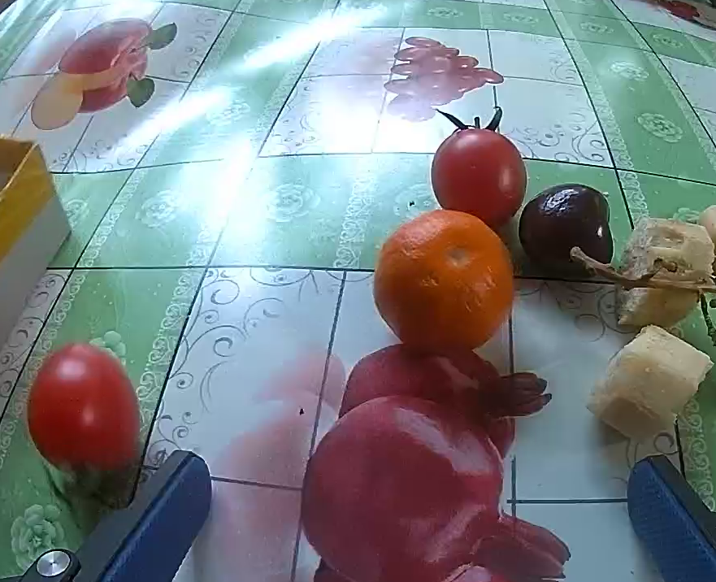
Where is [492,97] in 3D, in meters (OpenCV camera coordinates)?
(0.059, -0.089, 0.211)

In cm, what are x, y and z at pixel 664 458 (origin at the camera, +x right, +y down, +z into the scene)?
(6.9, 3.8, 9.4)

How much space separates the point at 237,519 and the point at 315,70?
8.41 inches

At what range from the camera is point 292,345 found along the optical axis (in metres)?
0.14

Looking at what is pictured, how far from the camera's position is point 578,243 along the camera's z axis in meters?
0.13

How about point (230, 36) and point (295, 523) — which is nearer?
point (295, 523)

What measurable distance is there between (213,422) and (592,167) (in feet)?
0.53

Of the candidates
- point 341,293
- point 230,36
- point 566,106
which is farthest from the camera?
point 230,36

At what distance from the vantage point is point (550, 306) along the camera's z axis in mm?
139

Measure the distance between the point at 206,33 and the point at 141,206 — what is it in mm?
141

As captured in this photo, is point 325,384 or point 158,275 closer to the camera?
point 325,384

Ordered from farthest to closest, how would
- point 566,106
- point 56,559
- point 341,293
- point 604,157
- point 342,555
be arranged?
point 566,106 → point 604,157 → point 341,293 → point 342,555 → point 56,559

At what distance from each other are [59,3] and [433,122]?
0.994 feet

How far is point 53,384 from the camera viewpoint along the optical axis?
104 mm

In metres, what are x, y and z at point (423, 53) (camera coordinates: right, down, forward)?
(0.032, -0.128, 0.247)

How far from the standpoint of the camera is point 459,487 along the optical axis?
109 millimetres

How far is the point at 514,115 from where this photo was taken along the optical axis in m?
0.20

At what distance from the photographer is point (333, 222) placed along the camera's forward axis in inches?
6.62

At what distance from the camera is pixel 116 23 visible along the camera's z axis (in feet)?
0.85

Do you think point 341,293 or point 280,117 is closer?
point 341,293

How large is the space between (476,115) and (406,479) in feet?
0.51

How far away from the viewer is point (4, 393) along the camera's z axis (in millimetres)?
137

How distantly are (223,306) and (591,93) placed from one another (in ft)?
0.64
